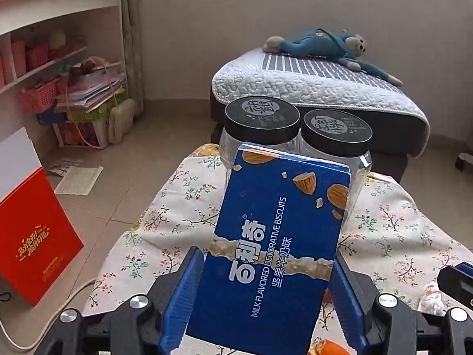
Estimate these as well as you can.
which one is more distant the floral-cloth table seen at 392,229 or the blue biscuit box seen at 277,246 floral-cloth table
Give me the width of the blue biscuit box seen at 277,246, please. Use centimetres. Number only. 5.2
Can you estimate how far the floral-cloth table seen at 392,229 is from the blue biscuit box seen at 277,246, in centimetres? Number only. 34.5
